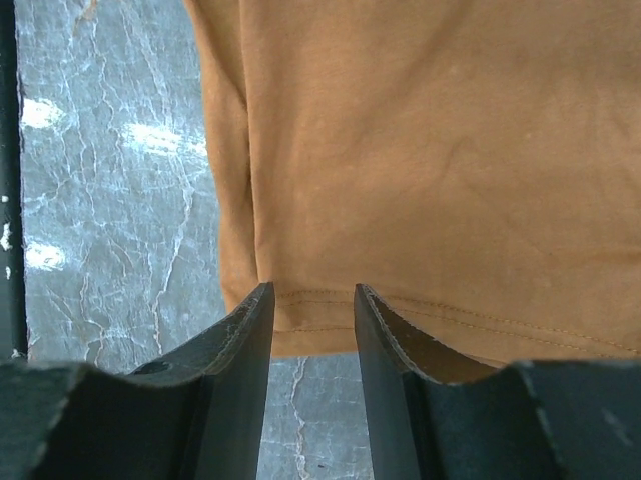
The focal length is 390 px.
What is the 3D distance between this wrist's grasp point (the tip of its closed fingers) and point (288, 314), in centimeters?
2.5

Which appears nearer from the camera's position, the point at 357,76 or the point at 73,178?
the point at 357,76

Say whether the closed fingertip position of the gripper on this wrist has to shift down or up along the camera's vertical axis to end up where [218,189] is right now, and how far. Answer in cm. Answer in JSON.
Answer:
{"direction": "up", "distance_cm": 4.1}

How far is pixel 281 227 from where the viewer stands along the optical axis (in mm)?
156

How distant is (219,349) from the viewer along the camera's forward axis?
3.40 inches

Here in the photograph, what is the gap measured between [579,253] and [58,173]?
21.6cm

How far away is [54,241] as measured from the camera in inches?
6.87

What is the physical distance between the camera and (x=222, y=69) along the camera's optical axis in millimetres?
138

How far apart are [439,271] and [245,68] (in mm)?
107

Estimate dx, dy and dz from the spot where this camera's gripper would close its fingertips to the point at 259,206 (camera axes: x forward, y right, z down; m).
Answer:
(0.003, -0.021, -0.034)

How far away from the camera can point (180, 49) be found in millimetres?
143

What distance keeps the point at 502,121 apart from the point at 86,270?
185mm

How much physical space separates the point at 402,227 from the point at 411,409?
100 mm

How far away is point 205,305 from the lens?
0.587ft

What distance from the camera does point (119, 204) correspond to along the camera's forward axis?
166 millimetres

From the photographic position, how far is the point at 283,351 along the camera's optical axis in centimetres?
17.8

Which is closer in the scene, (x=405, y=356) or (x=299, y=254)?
(x=405, y=356)

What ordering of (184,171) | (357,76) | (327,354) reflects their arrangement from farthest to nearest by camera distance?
(327,354) > (184,171) > (357,76)

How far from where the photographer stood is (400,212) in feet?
0.498

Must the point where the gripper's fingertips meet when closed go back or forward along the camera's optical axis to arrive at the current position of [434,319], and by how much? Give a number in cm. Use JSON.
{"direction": "forward", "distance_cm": 1.9}

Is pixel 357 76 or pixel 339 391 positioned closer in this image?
pixel 357 76

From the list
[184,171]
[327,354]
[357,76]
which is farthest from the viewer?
[327,354]

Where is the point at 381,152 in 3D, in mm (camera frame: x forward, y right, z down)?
(146, 23, -33)

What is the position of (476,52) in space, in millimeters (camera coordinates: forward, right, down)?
(133, 54, -64)

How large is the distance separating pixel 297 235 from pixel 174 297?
2.66 inches

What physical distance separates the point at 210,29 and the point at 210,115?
0.029 metres

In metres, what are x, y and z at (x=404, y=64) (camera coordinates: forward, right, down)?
(0.134, 0.029, -0.061)
